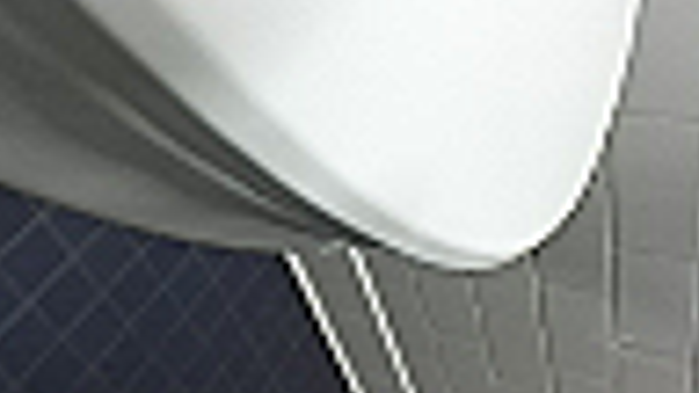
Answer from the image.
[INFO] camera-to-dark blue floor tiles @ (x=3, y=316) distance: 56.4cm
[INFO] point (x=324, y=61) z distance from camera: 11.2cm
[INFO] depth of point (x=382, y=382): 101.5cm
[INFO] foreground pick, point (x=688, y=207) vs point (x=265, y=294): point (x=688, y=207)
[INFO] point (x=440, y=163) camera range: 15.1cm
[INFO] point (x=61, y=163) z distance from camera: 13.6cm
